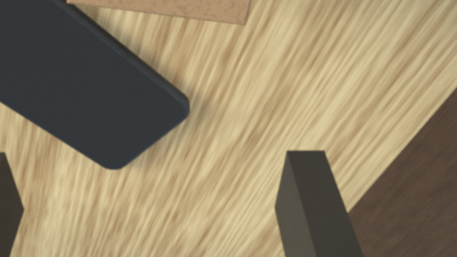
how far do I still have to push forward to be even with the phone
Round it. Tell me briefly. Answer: Approx. 4 in.
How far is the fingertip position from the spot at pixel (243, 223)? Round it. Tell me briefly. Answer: Around 8 in to the spot at pixel (243, 223).
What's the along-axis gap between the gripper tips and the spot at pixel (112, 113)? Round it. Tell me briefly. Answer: 4 in more.
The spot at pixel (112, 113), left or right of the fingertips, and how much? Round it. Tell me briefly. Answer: It comes to 1 in left.
